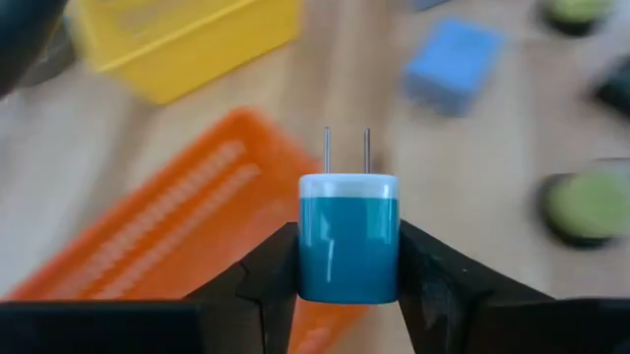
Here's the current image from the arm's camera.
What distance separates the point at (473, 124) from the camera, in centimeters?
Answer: The camera is 21.4 cm from the point at (473, 124).
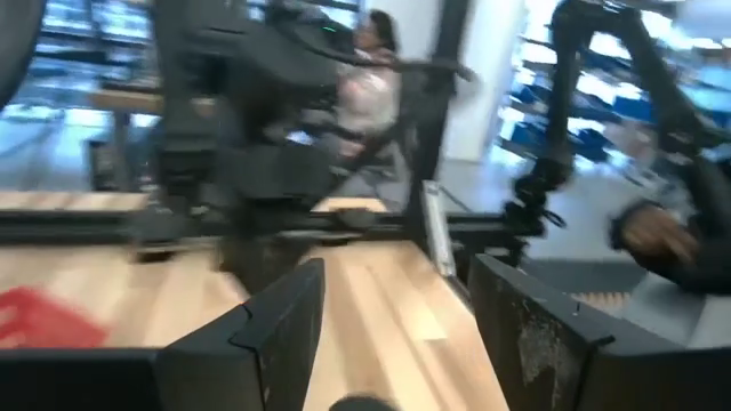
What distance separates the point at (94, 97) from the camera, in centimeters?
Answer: The camera is 154.3 cm from the point at (94, 97).
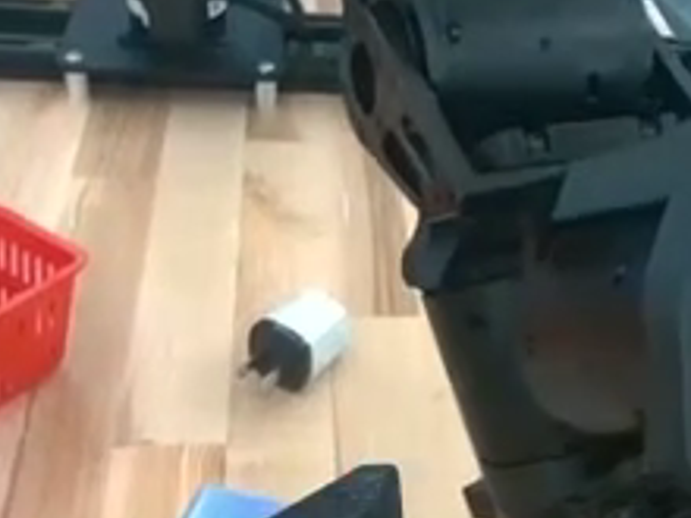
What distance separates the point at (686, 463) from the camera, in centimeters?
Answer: The camera is 17.0 cm from the point at (686, 463).
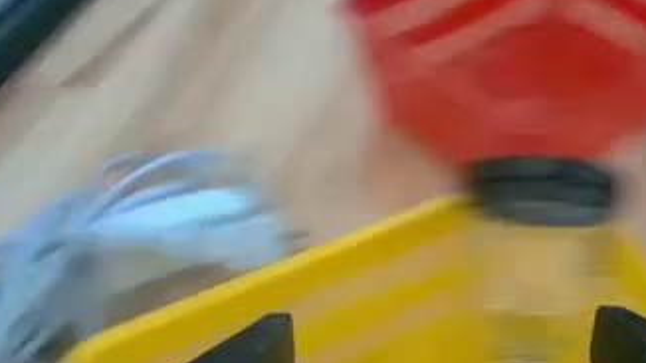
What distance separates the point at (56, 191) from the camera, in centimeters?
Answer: The camera is 29.3 cm from the point at (56, 191).
